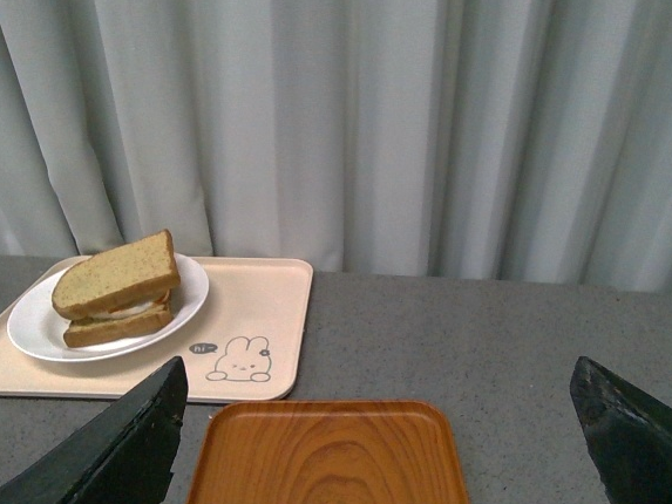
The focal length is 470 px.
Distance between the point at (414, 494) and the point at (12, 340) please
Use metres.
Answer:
0.451
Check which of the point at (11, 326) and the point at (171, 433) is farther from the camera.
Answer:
point at (11, 326)
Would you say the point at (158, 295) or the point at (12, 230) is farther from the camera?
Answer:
point at (12, 230)
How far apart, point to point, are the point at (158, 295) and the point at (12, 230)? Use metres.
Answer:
0.328
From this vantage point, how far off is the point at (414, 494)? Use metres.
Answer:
0.377
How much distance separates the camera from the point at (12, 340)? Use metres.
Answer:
0.504
